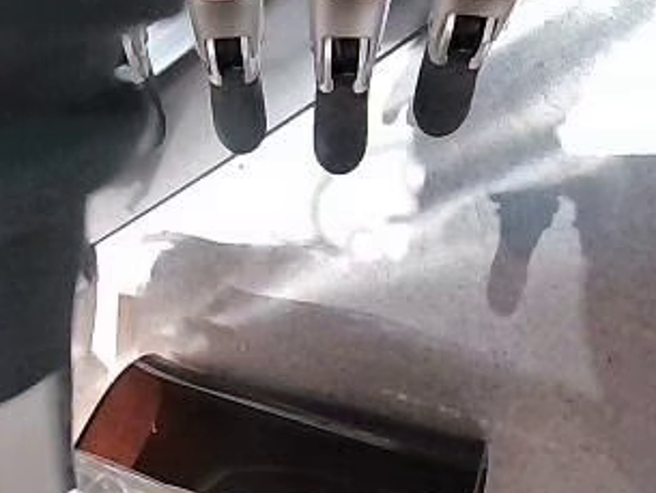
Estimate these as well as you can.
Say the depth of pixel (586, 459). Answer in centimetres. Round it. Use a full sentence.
Seen from the camera, pixel (586, 459) lies at a depth of 50 cm.
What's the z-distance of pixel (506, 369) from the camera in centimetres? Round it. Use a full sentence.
From the lens, pixel (506, 369) is about 52 cm away.
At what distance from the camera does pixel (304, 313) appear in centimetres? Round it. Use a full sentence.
Relative to the camera, pixel (304, 313) sits at a depth of 57 cm.
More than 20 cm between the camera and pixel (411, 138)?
yes
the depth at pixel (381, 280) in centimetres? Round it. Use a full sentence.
The camera is separated from pixel (381, 280) by 55 cm.
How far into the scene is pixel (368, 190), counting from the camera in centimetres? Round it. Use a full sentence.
The range from the camera to pixel (368, 190) is 55 cm.
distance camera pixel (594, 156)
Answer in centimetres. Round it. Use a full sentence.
In camera coordinates, pixel (594, 156) has a depth of 50 cm.
